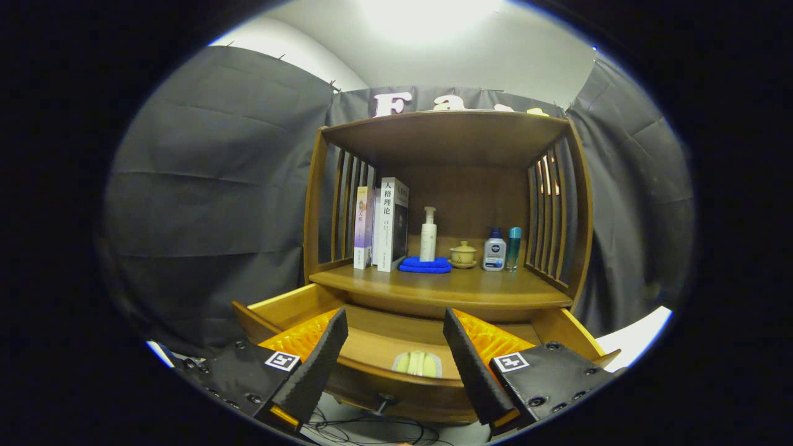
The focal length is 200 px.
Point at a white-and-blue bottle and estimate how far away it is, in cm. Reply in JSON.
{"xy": [494, 254], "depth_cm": 51.8}
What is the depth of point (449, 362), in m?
0.263
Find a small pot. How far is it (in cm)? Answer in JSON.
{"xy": [463, 253], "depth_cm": 54.5}
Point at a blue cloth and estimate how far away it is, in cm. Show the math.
Position in the image: (436, 267)
Edge pixels: (400, 264), (451, 265)
Span in pixels = √((451 - 400)² + (265 - 264)²) = 51 px
Physical span ≈ 13.1 cm
Distance from the camera = focal length · physical span / span in pixels = 200 · 13.1 / 51 = 51.4 cm
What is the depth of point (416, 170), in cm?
69.0
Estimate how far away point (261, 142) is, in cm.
75.1
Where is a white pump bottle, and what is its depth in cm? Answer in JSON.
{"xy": [428, 228], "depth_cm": 57.1}
